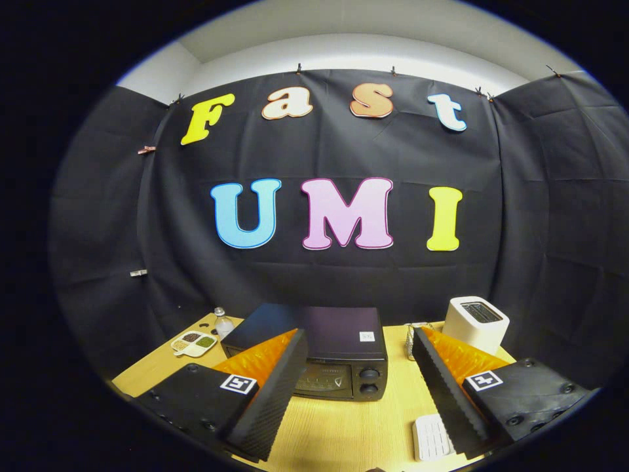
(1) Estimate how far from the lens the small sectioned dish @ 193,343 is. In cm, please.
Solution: roughly 54.5 centimeters
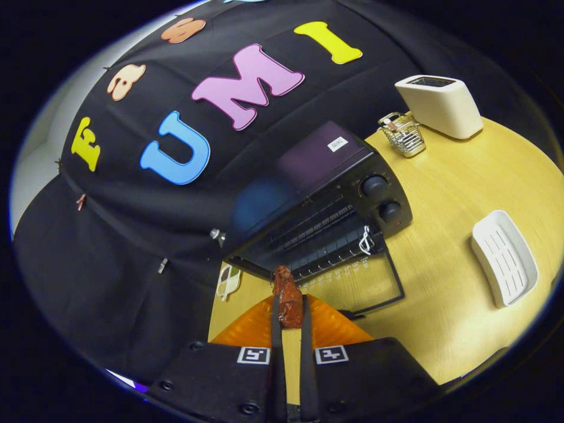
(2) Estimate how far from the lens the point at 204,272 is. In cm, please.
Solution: roughly 94.3 centimeters
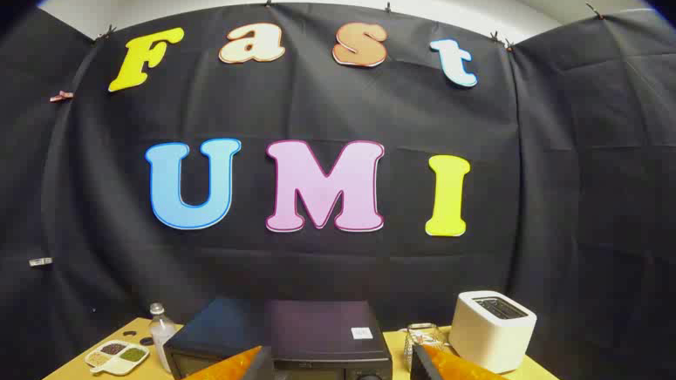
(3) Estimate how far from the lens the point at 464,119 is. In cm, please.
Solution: roughly 96.2 centimeters
